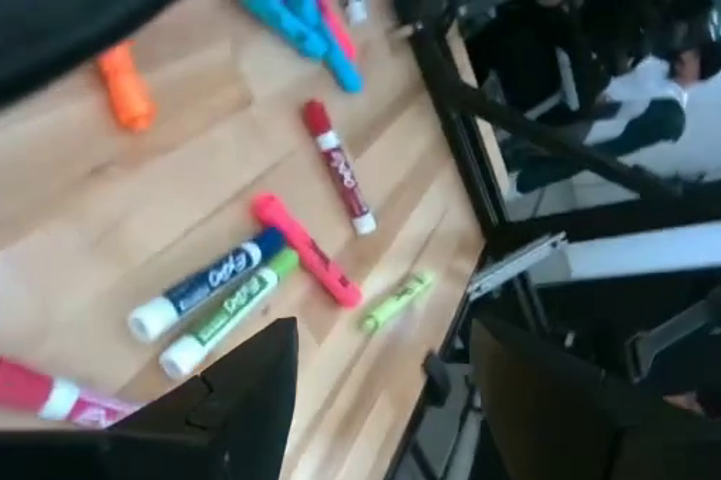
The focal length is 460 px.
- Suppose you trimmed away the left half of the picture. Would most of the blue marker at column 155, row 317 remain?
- No
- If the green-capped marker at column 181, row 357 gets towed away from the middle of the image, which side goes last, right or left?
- Right
